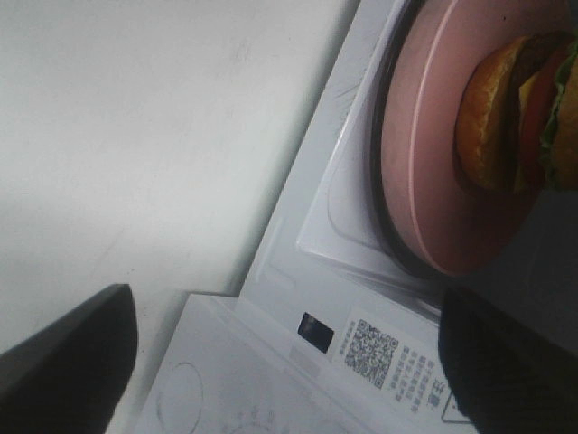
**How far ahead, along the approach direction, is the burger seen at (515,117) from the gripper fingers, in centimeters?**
About 18.5 cm

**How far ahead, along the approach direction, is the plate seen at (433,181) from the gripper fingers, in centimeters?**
About 19.3 cm

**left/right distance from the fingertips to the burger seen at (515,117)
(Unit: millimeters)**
Right 148 mm

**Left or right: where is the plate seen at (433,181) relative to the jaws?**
Right

